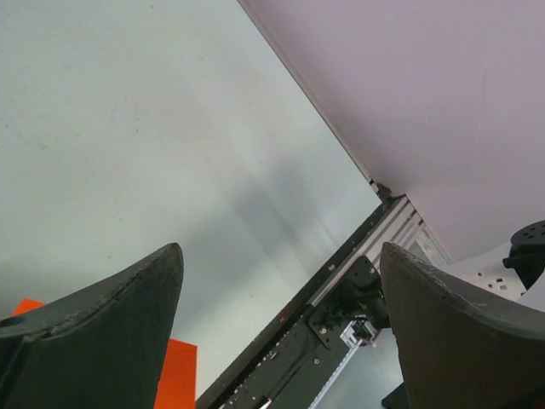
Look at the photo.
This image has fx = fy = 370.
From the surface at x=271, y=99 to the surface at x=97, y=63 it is 32.9 cm.
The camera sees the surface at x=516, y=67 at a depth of 58.0 cm.
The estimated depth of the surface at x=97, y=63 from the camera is 62.2 cm.
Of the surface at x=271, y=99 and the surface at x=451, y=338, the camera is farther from the surface at x=271, y=99.
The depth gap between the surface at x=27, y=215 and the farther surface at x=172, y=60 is 17.4 cm.
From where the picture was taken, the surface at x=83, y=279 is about 52.5 cm away.
